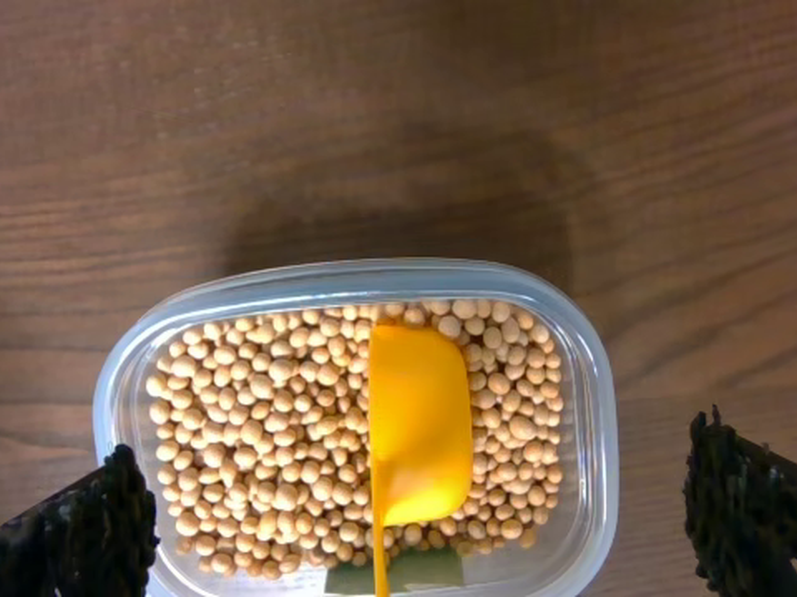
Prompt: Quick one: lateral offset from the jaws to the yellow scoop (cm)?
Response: 0.5 cm right

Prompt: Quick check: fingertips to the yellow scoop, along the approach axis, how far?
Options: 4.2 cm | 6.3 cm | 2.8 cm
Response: 6.3 cm

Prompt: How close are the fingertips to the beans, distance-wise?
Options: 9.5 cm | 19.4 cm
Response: 9.5 cm

